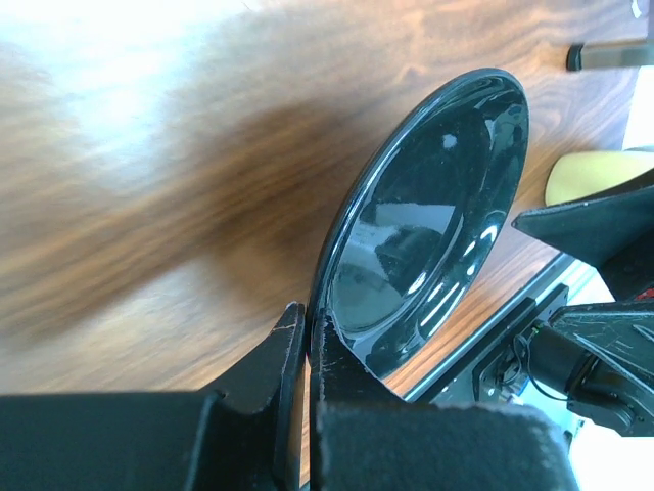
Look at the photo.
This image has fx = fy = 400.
**From this vantage point, how far off is the black plate located at 429,225? Tell me briefly.**
Maybe 203 millimetres.

**Could you work out the distance between the black plate located at 429,225 and pixel 155,78? Tell me briefly.**
I'd say 138 millimetres.

**Which is further off, pixel 553,356 or pixel 65,91? Tell me briefly.**
That would be pixel 553,356.

